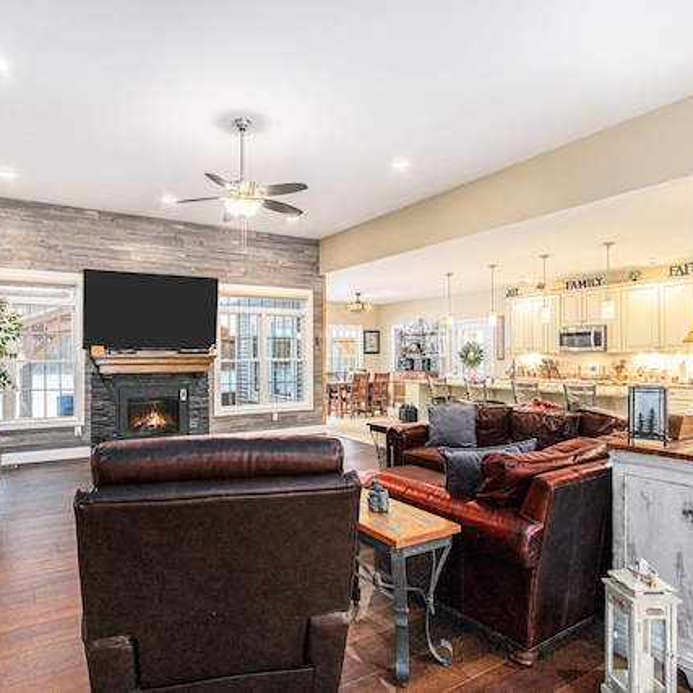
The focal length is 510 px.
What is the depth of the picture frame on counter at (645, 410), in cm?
234.2
